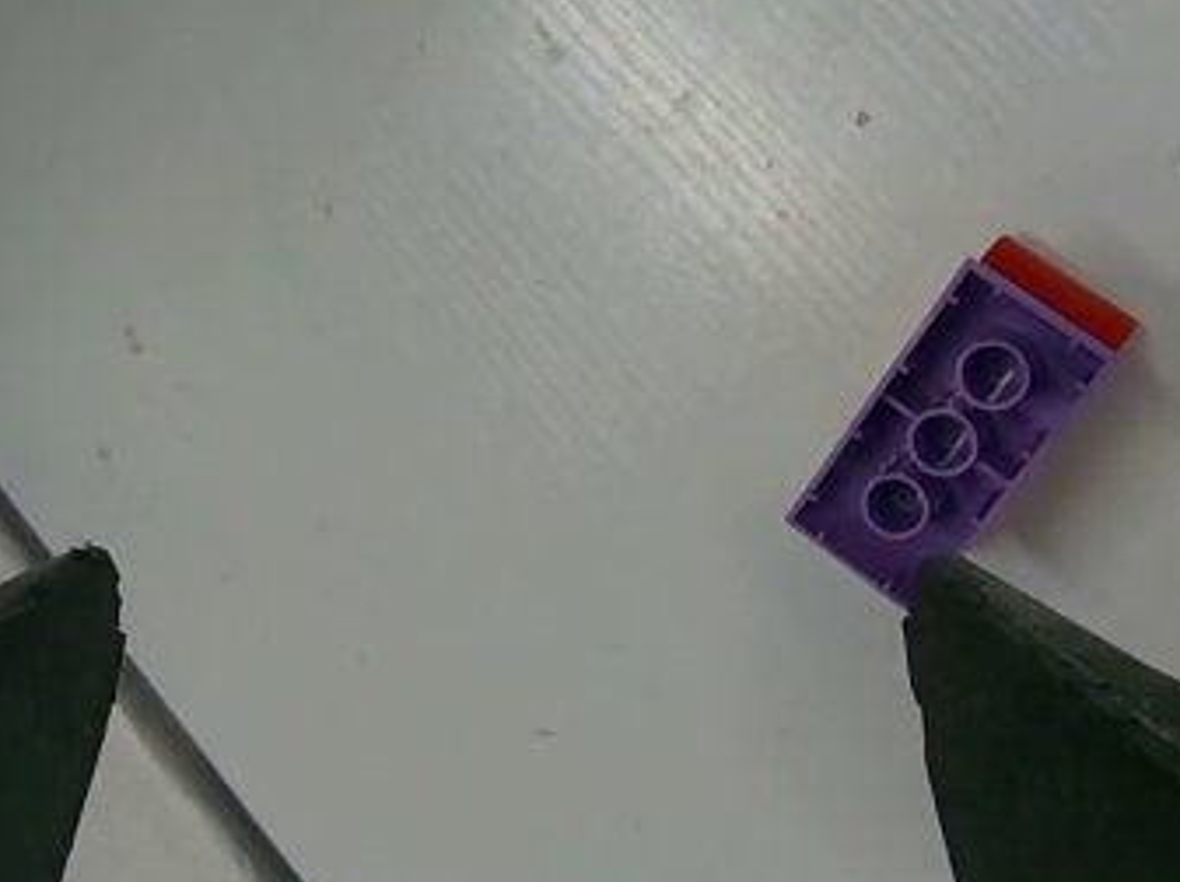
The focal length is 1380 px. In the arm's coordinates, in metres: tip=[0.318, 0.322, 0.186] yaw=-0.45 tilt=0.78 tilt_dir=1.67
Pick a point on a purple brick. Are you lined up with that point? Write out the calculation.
Purple brick: pixel (999, 369)
Where the gripper would land, going straight down: (905, 338)
Error right in the picture ≈ 0.026 m
Error up in the picture ≈ 0.003 m
Picture right, in the arm's axes = (cos(yaw), sin(yaw)) = (cos(-0.45), sin(-0.45)) = (0.900, -0.435)
Picture up, in the arm's axes = (-sin(yaw), cos(yaw)) = (0.435, 0.900)
Move = error right × picture right + error up × picture up = 0.026 × (0.900, -0.435) + 0.003 × (0.435, 0.900) = (0.025, -0.009) m
Target = tip + move = (0.318, 0.322) + (0.025, -0.009) = (0.343, 0.313) m
Length of the move = √(0.025² + (-0.009)²) = 0.027 m
Lined up (within 0.02 m)? 0.027 ≥ 0.02, so no
